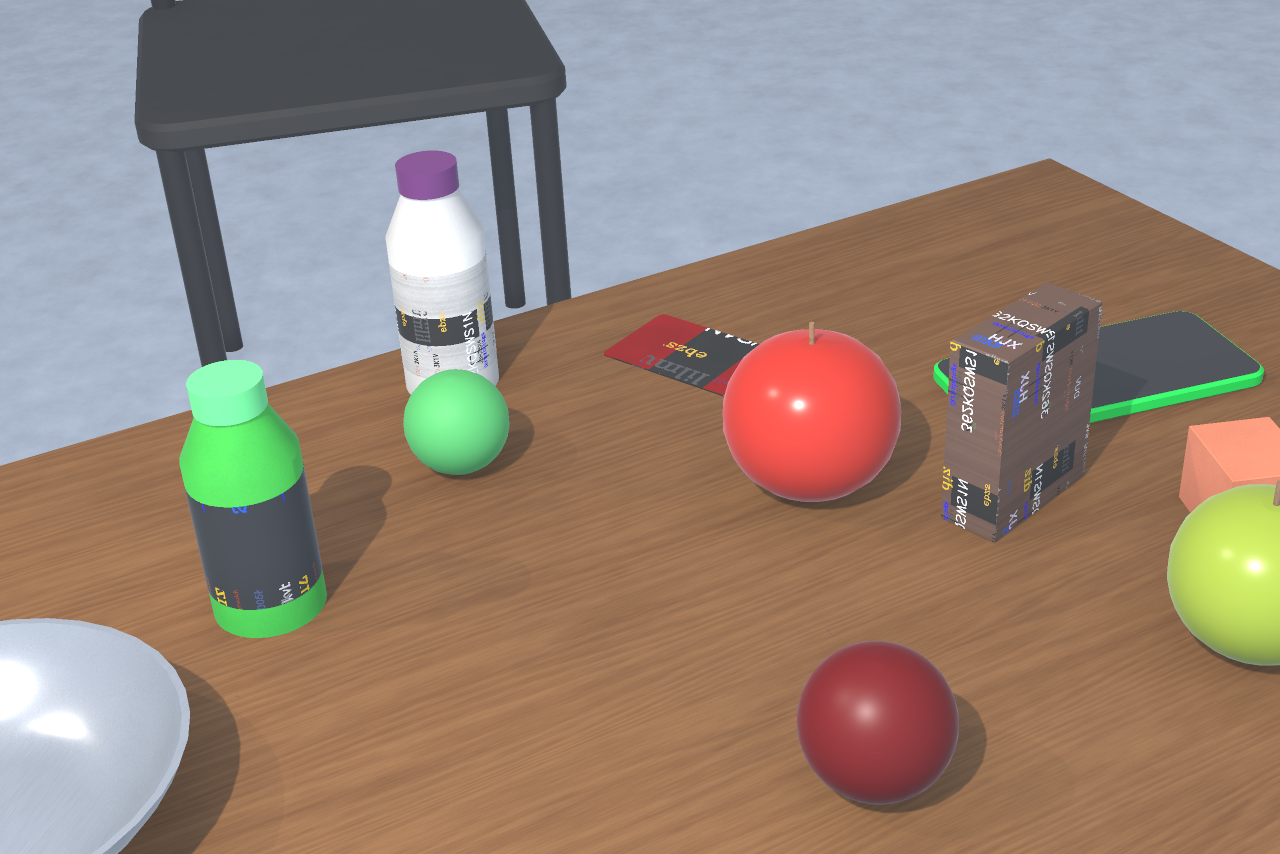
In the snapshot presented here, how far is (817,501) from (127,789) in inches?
12.57

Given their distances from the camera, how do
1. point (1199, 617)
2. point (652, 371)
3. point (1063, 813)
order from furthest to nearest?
point (652, 371)
point (1199, 617)
point (1063, 813)

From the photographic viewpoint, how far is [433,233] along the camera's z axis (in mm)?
821

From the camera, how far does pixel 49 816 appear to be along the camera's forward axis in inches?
24.47

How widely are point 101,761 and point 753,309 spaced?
17.45 inches

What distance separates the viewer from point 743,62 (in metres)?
3.057

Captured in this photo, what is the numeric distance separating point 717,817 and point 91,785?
23.5 cm

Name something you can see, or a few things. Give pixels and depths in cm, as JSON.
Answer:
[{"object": "card", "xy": [683, 352], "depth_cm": 90.0}, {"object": "bottle", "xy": [439, 273], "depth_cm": 82.8}]

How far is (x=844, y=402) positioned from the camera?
73.2 cm

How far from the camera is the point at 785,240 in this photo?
3.317ft

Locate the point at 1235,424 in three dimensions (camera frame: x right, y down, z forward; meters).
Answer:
(0.262, -0.001, 0.744)

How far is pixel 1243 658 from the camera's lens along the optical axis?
64.9 centimetres

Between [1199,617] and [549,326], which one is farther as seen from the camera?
[549,326]

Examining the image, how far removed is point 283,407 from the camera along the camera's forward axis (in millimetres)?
873

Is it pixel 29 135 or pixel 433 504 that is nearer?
pixel 433 504

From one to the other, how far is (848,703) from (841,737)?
0.039ft

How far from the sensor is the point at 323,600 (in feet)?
2.385

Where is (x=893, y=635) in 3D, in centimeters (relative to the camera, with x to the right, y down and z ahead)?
(10.4, 8.5, 69.3)
